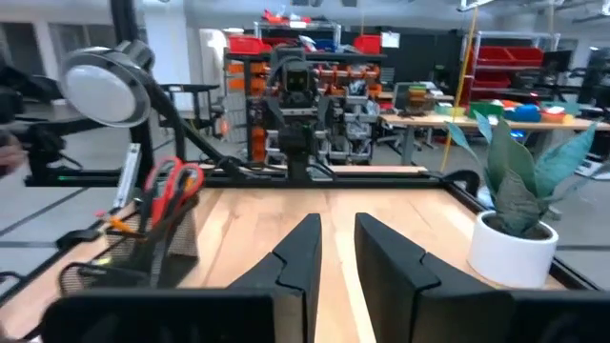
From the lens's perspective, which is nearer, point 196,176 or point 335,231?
point 196,176

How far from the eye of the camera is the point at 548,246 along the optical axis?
0.389 metres

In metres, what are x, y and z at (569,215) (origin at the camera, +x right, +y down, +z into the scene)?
(2.105, 0.341, 2.434)

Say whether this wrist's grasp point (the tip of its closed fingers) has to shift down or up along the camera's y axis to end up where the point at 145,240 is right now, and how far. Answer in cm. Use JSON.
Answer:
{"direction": "down", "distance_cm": 6.0}

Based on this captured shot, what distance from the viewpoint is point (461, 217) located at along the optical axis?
61.0 centimetres

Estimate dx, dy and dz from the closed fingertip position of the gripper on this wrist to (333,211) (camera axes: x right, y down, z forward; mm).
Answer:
(43, 60, 513)

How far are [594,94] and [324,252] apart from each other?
13.956 feet

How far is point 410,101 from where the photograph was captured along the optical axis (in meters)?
2.620

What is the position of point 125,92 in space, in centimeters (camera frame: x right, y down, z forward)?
(-27.1, -12.0, 45.7)

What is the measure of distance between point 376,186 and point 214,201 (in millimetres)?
376

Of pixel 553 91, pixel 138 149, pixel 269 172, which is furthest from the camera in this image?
pixel 553 91

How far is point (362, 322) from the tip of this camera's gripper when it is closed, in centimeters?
29.3

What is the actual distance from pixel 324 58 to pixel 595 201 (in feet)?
8.868

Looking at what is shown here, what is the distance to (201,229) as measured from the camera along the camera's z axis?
546 millimetres

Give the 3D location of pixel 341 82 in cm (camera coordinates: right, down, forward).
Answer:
(25.4, -65.2, 220.6)

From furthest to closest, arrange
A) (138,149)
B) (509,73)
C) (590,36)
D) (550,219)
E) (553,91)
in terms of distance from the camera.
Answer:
(590,36) → (509,73) → (553,91) → (550,219) → (138,149)

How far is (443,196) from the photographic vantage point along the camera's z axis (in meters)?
0.708

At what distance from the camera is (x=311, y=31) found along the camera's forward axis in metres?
3.334

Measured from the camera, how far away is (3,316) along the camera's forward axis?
0.350m

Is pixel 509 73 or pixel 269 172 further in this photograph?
pixel 509 73

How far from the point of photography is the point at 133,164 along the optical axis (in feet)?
2.187

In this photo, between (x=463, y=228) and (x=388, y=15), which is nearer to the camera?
(x=463, y=228)

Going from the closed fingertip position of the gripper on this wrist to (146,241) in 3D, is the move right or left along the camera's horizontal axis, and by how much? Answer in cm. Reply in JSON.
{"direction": "left", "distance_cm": 19.7}

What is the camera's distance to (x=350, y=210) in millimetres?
634

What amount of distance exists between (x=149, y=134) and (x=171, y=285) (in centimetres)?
42.0

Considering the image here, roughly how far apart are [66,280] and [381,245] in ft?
1.362

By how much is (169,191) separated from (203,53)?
188.74 inches
